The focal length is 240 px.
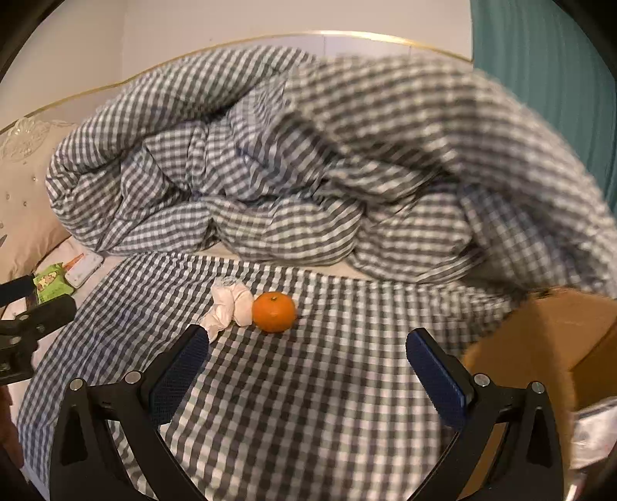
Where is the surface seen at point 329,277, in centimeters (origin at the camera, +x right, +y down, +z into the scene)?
(3.2, 2.8, 36.2)

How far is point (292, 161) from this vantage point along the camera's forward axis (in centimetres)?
29.8

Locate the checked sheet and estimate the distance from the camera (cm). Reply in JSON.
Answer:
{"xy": [308, 385], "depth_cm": 23.6}

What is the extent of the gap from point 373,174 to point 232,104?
30.2 cm

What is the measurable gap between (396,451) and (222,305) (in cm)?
26.2

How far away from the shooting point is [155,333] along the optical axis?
0.28 meters

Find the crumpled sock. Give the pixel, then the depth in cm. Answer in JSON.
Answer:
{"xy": [228, 304], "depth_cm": 28.3}

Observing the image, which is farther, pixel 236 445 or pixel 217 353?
pixel 217 353

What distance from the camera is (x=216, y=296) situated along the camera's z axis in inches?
11.37

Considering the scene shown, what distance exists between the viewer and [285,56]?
323mm

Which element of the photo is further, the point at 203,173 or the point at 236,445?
the point at 203,173

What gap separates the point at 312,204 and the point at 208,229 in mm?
193

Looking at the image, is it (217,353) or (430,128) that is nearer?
(430,128)

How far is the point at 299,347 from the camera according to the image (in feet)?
0.91

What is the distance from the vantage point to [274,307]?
282 mm

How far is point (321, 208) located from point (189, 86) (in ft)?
1.01

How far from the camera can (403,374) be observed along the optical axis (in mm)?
238

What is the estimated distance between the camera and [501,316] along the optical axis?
0.27 meters

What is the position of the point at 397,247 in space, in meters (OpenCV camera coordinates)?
(0.131, -0.016, 0.334)
